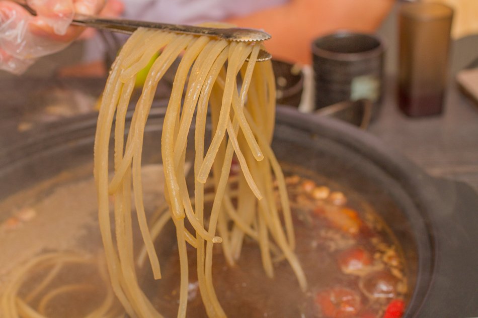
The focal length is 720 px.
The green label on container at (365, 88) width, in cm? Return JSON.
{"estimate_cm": 3.0}
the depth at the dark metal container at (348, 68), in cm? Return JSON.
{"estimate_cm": 70.5}
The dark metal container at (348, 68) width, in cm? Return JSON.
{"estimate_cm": 7.1}
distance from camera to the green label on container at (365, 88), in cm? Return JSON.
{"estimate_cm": 72.3}
